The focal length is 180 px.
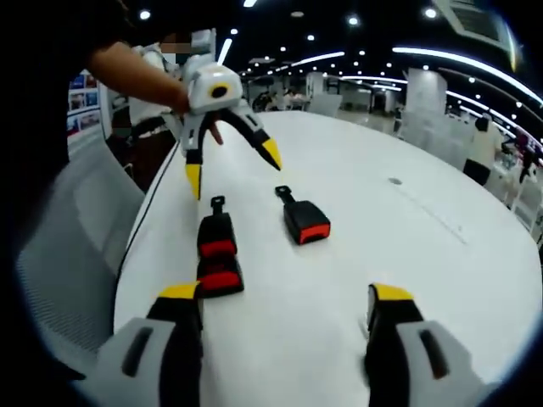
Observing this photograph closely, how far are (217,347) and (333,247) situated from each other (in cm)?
18.7

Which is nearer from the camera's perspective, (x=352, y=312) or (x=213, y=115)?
(x=352, y=312)

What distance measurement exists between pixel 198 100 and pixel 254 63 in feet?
22.852

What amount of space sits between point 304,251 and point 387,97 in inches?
252.20

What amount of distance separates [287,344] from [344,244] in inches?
6.00

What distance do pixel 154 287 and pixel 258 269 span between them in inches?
5.64

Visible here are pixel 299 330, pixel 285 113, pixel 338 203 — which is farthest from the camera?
pixel 285 113

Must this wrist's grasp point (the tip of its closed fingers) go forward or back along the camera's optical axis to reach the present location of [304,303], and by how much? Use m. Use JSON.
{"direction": "forward", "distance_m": 0.042}

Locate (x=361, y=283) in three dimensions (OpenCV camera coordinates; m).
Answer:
(0.097, 0.089, 0.180)

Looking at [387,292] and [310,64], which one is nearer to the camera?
[387,292]

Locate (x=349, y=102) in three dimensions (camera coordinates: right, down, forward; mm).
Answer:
(2402, -3596, 4993)

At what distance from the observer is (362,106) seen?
485.4 centimetres

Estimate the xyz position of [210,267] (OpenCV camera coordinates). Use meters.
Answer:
(-0.072, 0.064, 0.173)

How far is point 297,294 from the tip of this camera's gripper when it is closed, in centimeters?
6.3

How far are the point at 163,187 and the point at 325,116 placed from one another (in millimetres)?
1416

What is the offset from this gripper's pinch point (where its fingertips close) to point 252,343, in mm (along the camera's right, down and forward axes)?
(-29, 67, 7)

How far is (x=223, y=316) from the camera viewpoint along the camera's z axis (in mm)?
155

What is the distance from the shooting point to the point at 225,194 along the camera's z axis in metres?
0.349

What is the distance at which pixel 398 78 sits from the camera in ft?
11.912

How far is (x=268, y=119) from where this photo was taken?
3.850ft

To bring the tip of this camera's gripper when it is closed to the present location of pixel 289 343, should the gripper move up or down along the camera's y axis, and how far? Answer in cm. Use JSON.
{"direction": "down", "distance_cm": 6.6}

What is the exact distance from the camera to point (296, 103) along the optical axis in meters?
5.083

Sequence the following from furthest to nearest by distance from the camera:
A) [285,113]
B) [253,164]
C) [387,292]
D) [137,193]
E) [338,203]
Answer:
1. [285,113]
2. [253,164]
3. [137,193]
4. [338,203]
5. [387,292]

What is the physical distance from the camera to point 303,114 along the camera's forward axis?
1.457 metres

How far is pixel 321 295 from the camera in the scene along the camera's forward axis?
174 millimetres

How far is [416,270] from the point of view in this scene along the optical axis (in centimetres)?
18.0

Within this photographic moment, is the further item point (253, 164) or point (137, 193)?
point (253, 164)
